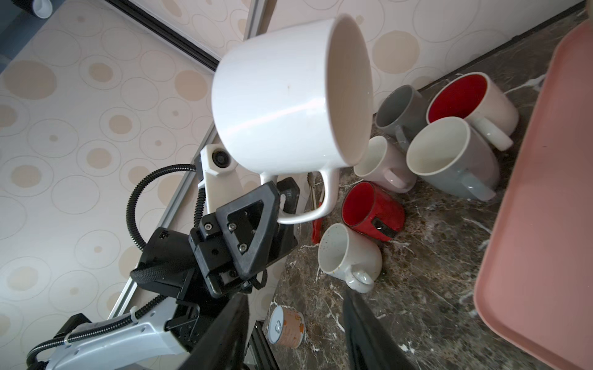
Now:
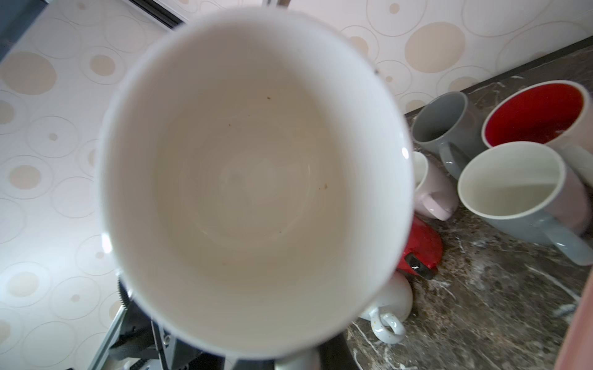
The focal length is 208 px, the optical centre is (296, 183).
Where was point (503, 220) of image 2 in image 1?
[435, 176]
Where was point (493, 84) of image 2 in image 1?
[443, 80]
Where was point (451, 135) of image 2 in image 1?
[403, 119]
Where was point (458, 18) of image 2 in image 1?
[410, 27]
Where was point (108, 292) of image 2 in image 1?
[106, 285]
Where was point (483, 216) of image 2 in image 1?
[423, 175]
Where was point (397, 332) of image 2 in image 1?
[366, 283]
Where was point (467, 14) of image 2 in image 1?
[416, 24]
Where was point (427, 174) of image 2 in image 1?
[386, 152]
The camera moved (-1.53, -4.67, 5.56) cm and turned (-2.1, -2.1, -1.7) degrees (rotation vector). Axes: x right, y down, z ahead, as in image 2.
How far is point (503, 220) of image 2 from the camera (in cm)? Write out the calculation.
Match in image 1: (435, 176)
Lens distortion: small
Corrected for the turn = (435, 176) rotated by (2.1, 2.1, 1.7) degrees = (447, 172)
Parallax in x = 447 − 503 = -56 px
Pixels from centre = 447 − 296 = 151 px
Depth = (focal length × move right − pixels from centre × move ahead) / parallax = (208 × (-1.53) − 151 × 5.56) / (-56) = (-318.24 − 839.56) / (-56) = -1157.8 / (-56) = 20.7 cm
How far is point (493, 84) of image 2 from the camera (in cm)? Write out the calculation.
Match in image 1: (443, 80)
Lens distortion: small, but non-square pixels can throw off triangulation
Depth ≈ 37.3 cm
